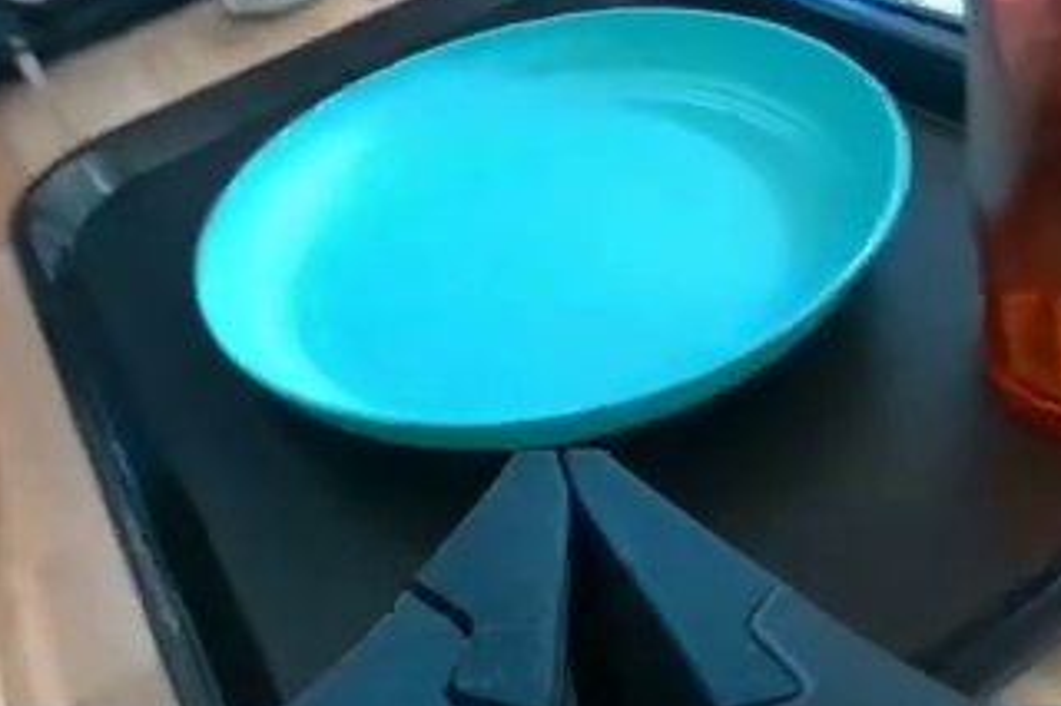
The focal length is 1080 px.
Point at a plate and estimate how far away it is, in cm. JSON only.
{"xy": [568, 213], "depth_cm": 41.8}
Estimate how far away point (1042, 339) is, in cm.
27.9
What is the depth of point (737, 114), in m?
0.432
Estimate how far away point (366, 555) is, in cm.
32.0
